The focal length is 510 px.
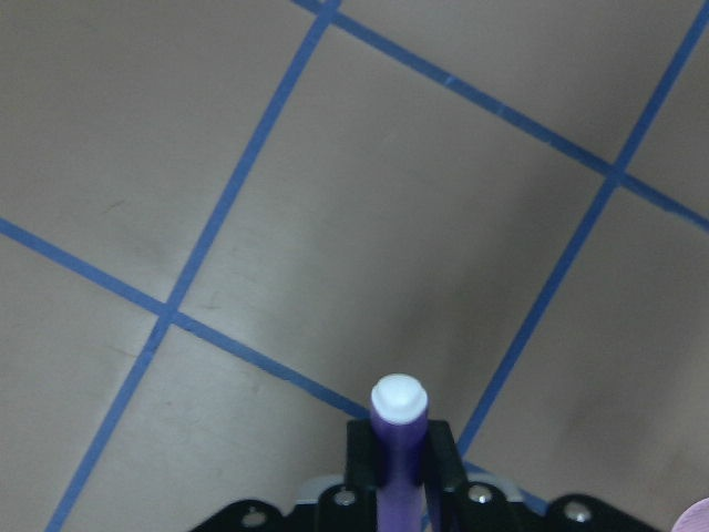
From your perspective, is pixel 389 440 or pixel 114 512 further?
pixel 114 512

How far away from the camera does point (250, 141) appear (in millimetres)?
368

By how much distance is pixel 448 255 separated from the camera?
375 millimetres

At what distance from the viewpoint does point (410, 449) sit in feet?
0.460

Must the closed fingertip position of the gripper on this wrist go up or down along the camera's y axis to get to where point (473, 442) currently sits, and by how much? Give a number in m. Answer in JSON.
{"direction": "down", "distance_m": 0.073}

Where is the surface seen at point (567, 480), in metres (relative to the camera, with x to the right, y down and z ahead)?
(0.158, 0.160, 0.387)

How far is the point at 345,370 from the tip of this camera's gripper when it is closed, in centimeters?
22.0

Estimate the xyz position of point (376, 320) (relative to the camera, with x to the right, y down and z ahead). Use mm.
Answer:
(14, 39, 377)

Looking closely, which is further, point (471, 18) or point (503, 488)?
point (471, 18)

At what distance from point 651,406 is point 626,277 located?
0.326ft

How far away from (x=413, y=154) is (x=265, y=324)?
6.44 inches

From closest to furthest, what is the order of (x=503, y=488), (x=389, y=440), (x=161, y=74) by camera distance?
(x=503, y=488) < (x=389, y=440) < (x=161, y=74)

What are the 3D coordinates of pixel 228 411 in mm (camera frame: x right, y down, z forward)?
(-95, 106, 378)

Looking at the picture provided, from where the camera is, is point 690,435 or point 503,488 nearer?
point 503,488

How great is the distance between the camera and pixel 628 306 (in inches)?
14.97

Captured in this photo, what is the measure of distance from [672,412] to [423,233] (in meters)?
0.232

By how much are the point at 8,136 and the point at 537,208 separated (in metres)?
0.383

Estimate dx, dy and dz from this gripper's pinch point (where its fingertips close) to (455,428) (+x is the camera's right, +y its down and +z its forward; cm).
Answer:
(6.1, 6.2, 22.2)

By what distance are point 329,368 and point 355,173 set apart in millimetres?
144

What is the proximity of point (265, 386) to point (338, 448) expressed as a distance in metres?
0.071

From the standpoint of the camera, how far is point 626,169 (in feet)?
1.229

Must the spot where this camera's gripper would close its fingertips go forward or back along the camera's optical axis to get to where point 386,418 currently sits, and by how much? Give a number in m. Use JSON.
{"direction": "back", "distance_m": 0.019}

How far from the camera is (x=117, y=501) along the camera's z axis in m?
0.380

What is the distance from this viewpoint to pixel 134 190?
368 mm

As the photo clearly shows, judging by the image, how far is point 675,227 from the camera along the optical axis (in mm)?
378

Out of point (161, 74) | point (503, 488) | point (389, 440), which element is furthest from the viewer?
point (161, 74)

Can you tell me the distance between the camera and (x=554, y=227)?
1.233 ft
